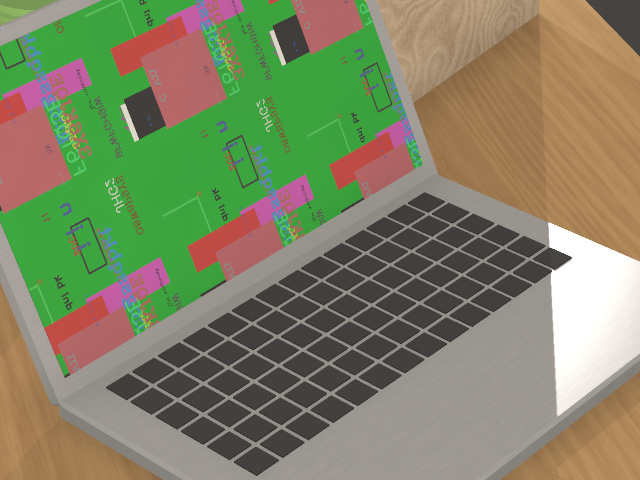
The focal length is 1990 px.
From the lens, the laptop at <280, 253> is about 1152 millimeters away.
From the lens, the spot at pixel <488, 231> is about 1178 millimeters away.
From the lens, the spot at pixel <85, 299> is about 1061 millimeters away.
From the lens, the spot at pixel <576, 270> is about 1143 millimeters away.
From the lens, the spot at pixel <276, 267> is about 1150 millimeters away.
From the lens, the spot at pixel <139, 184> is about 1088 millimeters away.
